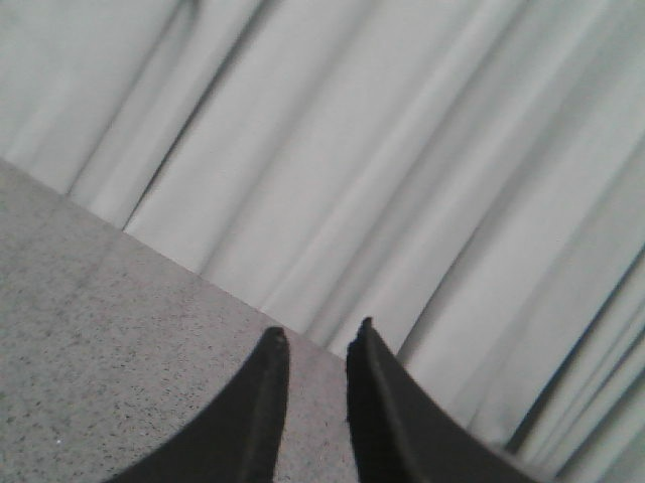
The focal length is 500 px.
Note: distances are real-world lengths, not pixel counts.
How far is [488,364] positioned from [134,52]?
0.599 metres

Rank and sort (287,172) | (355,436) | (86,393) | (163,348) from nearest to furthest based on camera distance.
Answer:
(355,436)
(86,393)
(163,348)
(287,172)

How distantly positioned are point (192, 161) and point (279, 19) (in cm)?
18.9

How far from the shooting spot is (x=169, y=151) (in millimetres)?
587

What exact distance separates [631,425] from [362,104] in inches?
25.67

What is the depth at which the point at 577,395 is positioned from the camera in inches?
29.79

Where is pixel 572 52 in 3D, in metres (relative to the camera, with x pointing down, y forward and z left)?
(-0.209, 0.621, -0.309)

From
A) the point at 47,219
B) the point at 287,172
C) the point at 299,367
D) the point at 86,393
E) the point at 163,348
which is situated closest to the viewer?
the point at 86,393

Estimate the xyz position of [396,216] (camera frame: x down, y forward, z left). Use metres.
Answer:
(-0.006, 0.663, -0.098)

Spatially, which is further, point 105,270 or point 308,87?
point 308,87

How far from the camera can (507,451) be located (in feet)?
2.609

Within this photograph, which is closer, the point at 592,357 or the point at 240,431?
the point at 240,431

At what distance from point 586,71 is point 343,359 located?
0.495 metres

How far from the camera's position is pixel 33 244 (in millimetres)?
436

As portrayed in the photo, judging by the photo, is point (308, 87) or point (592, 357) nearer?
point (308, 87)

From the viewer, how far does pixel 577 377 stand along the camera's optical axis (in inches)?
29.52

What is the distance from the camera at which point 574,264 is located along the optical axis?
0.732 meters

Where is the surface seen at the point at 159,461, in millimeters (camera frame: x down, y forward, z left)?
(31, 64, 21)

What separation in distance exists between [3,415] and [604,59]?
0.727 m

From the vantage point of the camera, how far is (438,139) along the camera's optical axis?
0.645m

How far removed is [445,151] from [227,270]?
1.070 ft

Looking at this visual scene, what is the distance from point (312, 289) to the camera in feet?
2.103

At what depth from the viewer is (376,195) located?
620mm
